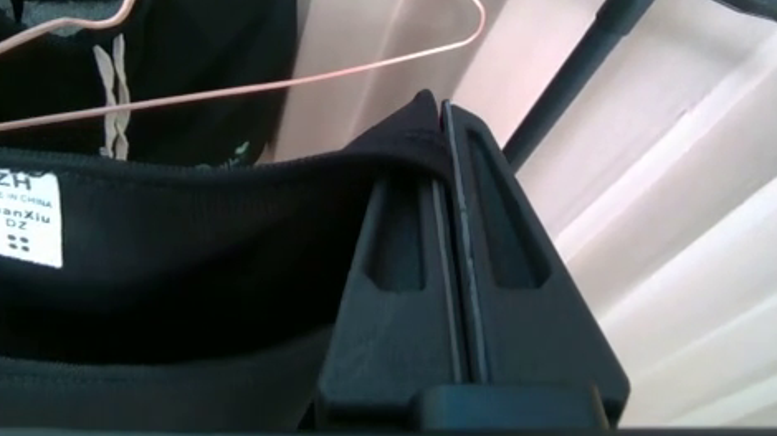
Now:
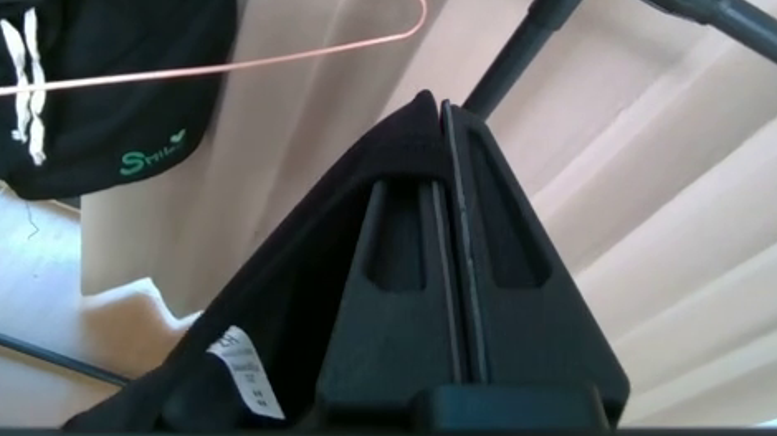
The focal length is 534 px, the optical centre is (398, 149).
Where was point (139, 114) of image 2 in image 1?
[209, 129]
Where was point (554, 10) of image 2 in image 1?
[623, 15]
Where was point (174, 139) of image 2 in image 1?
[238, 151]
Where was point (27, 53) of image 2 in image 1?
[115, 76]
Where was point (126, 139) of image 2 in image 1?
[197, 153]
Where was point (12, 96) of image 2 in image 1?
[102, 116]
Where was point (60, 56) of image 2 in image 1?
[143, 78]
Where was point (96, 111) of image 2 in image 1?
[171, 127]
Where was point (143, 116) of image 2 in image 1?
[212, 130]
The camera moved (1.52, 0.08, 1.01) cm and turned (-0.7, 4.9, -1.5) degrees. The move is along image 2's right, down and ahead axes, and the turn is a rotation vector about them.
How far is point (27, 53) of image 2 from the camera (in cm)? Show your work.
Match in image 1: (115, 76)
Lens distortion: small
Without the rotation = (115, 76) rotated by (0.7, -4.9, 1.5) degrees = (55, 57)
Shift in x = 55 - 27 = 28 px
Pixels from centre = 55 - 398 = -343 px
Depth = (focal length * move right - pixels from centre * move ahead) / shift = (534 * 1.52 - (-343) * 1.01) / 28 = (811.68 - (-346.43)) / 28 = 1158.11 / 28 = 41.4 cm
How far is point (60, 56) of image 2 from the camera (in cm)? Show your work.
Match in image 1: (143, 78)
Lens distortion: small
Without the rotation = (143, 78) rotated by (0.7, -4.9, 1.5) degrees = (86, 60)
Shift in x = 86 - 60 = 26 px
Pixels from centre = 86 - 398 = -312 px
Depth = (focal length * move right - pixels from centre * move ahead) / shift = (534 * 1.52 - (-312) * 1.01) / 26 = (811.68 - (-315.12)) / 26 = 1126.8 / 26 = 43.3 cm
